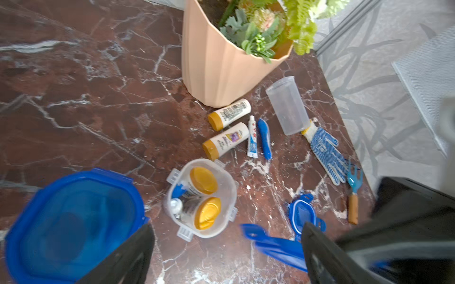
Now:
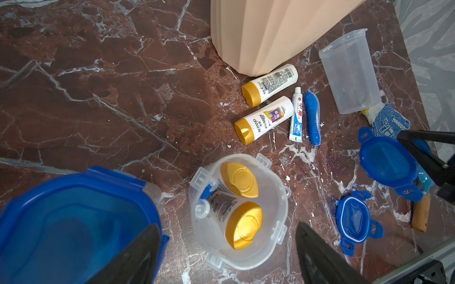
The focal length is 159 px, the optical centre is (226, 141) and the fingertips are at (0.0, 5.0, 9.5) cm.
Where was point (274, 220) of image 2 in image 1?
[228, 205]
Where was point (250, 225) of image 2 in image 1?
[211, 211]
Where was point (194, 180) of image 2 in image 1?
[170, 177]
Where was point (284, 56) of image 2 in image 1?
[238, 93]
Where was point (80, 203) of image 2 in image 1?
[88, 190]
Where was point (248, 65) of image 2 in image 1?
[211, 99]
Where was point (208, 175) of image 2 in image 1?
[179, 174]
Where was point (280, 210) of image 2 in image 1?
[232, 198]
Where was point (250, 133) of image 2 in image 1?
[215, 151]
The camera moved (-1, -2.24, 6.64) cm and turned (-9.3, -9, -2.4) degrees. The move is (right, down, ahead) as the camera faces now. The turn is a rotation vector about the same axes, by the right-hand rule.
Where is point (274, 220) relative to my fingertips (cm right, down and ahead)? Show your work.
In image 1: (228, 205)
Lens distortion: small
Corrected for the turn = (228, 205) rotated by (9.3, 9, 2.4) degrees = (250, 178)
Shift in y = 178 - 220 = -42 px
Pixels from centre = 178 - 141 = 37 px
Depth = (focal length · move down - pixels from centre · move ahead) / shift = (159 · (-2.24) - 37 · 6.64) / (-42) = (-356.16 - 245.68) / (-42) = -601.84 / (-42) = 14.3 cm
Right of the camera ≈ 4.4 cm
Down from the camera ≈ 6.6 cm
From the fingertips = (right, down, depth) - fingertips = (4.4, 6.6, 14.3) - (0.0, 5.0, 9.5) = (4.4, 1.6, 4.8) cm
Is that point where the fingertips would close? no
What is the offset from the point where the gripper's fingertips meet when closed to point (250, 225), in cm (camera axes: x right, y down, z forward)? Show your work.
In image 1: (211, 211)
Lens distortion: small
Corrected for the turn = (211, 211) rotated by (9.3, 9, 2.4) degrees = (234, 182)
Shift in y = 182 - 225 = -43 px
Pixels from centre = 182 - 141 = 41 px
Depth = (focal length · move down - pixels from centre · move ahead) / shift = (159 · (-2.24) - 41 · 6.64) / (-43) = (-356.16 - 272.24) / (-43) = -628.4 / (-43) = 14.6 cm
Right of the camera ≈ 2.2 cm
Down from the camera ≈ 7.2 cm
From the fingertips = (right, down, depth) - fingertips = (2.2, 7.2, 14.6) - (0.0, 5.0, 9.5) = (2.2, 2.2, 5.1) cm
Is that point where the fingertips would close? no
